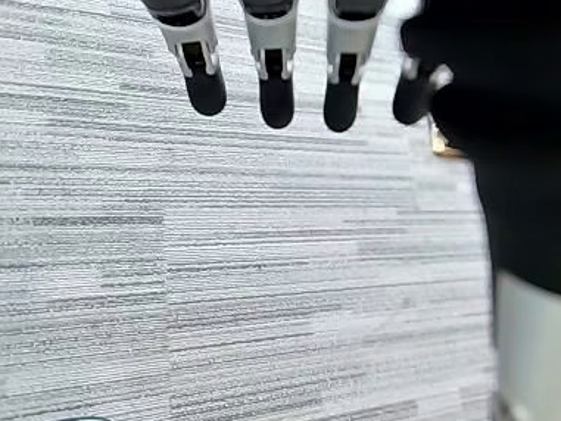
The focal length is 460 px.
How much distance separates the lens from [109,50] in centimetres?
66.3

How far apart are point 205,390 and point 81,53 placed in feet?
1.542

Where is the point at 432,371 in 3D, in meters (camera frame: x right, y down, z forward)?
(0.241, 0.257, 0.714)

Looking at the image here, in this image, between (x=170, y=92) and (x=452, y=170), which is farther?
(x=452, y=170)

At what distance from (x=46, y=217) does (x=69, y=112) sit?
0.450ft

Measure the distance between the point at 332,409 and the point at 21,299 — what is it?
41.2 cm

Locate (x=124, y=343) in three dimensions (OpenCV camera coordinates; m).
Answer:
(-0.184, 0.160, 0.594)

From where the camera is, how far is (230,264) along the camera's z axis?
650 mm

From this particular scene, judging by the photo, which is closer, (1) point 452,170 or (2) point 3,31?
(2) point 3,31

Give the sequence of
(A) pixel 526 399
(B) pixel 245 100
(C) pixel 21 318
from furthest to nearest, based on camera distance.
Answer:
(B) pixel 245 100, (C) pixel 21 318, (A) pixel 526 399

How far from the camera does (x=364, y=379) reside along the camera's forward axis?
67.6 centimetres

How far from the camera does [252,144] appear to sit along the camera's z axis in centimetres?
69.7

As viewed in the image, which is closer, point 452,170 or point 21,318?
point 21,318

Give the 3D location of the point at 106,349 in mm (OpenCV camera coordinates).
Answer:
(-201, 164, 587)

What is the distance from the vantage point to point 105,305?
1.956 feet

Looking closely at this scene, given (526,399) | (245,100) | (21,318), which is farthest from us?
(245,100)

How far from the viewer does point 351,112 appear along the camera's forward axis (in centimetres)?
18.7

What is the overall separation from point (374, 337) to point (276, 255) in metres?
0.199

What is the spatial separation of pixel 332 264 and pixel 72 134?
389 millimetres

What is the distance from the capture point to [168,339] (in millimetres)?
610

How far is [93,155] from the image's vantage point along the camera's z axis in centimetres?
62.8

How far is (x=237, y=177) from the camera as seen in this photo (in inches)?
26.74

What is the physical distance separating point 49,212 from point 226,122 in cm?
25.1
